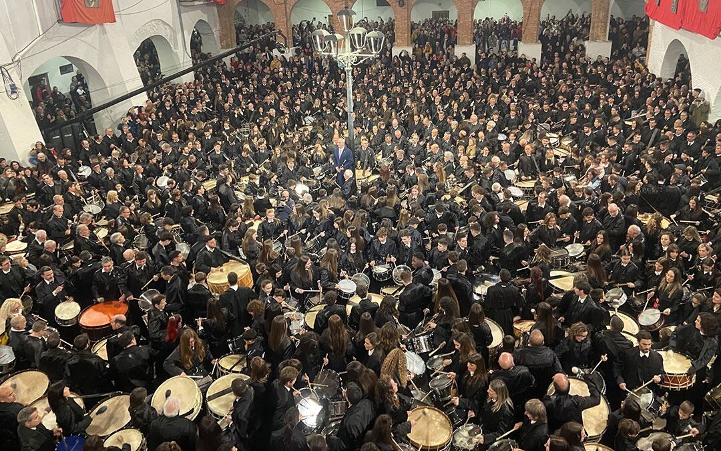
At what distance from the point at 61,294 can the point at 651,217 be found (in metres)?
10.6

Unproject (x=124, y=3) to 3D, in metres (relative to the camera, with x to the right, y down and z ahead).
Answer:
(-9.23, -8.67, 20.86)

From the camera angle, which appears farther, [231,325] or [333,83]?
[333,83]

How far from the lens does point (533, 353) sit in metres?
6.57

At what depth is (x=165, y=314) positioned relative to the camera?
7.67 meters

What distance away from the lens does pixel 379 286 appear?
9.69 m

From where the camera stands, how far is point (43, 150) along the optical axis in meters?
15.1

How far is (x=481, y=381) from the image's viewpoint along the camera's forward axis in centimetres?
638

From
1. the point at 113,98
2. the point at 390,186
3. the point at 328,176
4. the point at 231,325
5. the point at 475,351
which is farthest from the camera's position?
the point at 113,98

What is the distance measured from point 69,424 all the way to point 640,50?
27822 millimetres

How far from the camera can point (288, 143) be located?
16.1 m

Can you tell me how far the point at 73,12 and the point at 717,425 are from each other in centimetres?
2012

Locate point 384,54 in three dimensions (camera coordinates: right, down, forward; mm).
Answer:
(1167, -8187, 25547)

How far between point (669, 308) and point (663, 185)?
5.05 metres

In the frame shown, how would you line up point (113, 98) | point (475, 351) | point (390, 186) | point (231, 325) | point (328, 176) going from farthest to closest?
point (113, 98) → point (328, 176) → point (390, 186) → point (231, 325) → point (475, 351)

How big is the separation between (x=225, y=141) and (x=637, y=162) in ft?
40.3

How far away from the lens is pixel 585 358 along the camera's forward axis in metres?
6.83

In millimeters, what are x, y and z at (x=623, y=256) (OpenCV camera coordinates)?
(4329, 506, 8789)

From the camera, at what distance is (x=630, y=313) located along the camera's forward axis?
9062mm

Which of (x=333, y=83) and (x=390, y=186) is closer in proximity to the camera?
(x=390, y=186)

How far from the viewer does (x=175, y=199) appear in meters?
12.0

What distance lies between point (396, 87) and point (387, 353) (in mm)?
15979
